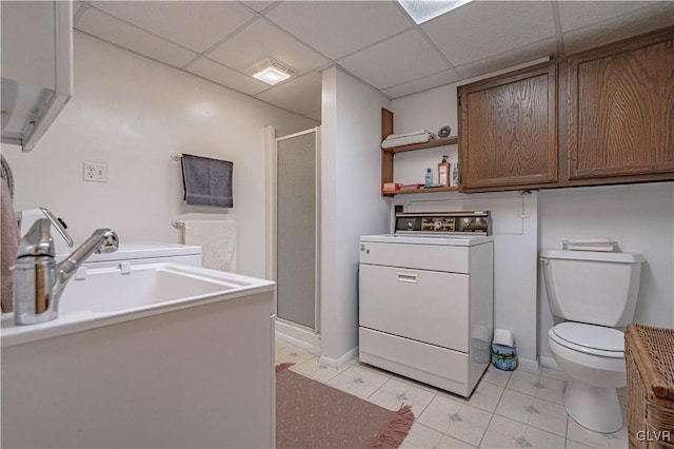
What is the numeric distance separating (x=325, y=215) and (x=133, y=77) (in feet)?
5.10

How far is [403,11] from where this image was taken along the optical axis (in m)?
1.62

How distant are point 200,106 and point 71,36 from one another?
78.0 inches

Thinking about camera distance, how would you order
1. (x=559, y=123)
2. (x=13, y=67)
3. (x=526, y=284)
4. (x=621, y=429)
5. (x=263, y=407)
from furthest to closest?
1. (x=526, y=284)
2. (x=559, y=123)
3. (x=621, y=429)
4. (x=263, y=407)
5. (x=13, y=67)

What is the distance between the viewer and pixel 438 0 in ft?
5.13

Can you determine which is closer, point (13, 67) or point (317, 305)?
point (13, 67)

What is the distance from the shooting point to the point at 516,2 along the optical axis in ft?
5.07

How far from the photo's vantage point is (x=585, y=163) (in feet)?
5.75

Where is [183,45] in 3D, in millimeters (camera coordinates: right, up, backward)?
(-964, 1123, -1946)

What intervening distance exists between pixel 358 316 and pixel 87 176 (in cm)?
201

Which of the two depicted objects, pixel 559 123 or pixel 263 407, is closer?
pixel 263 407

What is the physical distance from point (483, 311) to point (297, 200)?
1.63 m

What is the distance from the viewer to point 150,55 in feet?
6.76

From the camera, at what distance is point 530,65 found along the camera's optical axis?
2.07m

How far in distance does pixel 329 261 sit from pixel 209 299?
60.3 inches

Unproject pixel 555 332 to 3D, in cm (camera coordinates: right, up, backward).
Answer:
(119, -59, -169)

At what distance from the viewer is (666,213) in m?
1.79

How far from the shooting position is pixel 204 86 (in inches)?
94.2

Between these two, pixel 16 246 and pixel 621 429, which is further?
pixel 621 429

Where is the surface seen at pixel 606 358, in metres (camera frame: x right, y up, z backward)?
(1.25, -0.63, -1.44)

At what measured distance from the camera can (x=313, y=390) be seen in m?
1.87

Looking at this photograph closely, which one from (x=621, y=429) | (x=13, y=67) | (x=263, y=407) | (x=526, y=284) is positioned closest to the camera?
(x=13, y=67)

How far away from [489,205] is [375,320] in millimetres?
1199
